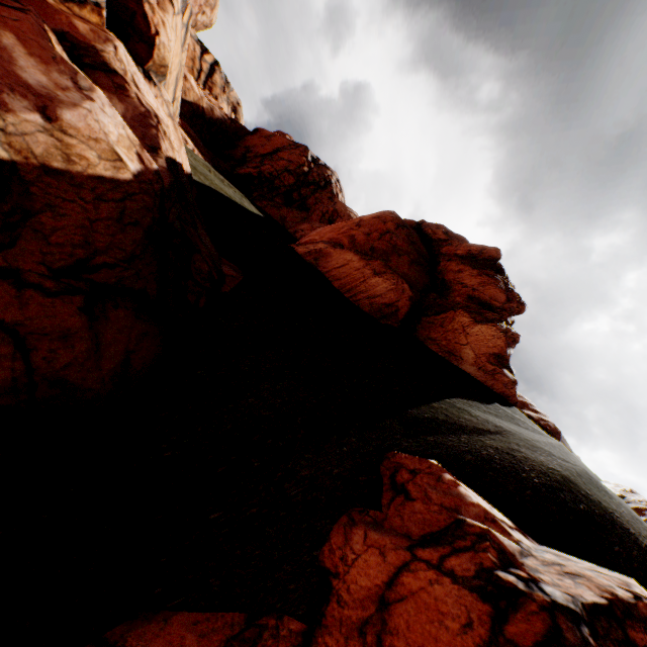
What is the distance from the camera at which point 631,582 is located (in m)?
3.95

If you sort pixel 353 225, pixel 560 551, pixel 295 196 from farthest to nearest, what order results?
pixel 295 196
pixel 353 225
pixel 560 551

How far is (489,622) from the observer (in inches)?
133

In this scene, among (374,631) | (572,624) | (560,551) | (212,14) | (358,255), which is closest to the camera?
(572,624)

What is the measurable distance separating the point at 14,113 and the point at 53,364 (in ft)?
12.7

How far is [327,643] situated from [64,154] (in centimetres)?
805

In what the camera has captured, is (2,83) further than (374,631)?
Yes

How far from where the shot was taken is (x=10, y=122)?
192 inches

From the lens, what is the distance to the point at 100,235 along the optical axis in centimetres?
605

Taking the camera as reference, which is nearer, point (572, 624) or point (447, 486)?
point (572, 624)

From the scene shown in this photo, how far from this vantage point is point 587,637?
311 cm

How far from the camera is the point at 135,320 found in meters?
6.78

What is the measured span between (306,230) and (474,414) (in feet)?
75.9

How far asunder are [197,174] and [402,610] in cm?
2021

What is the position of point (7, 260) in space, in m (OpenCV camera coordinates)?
(-4.75, -0.95, 4.86)

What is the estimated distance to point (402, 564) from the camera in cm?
403

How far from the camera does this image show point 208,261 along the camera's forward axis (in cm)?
980

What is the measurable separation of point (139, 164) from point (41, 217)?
245 centimetres

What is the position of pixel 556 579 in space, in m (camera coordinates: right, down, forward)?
(2.73, 3.00, 3.79)

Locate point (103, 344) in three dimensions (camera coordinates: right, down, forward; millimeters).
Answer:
(-3847, 363, 5660)

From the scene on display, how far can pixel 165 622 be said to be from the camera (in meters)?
3.76

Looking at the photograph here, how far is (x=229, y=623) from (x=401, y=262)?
15.9 metres

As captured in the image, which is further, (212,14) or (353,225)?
(212,14)
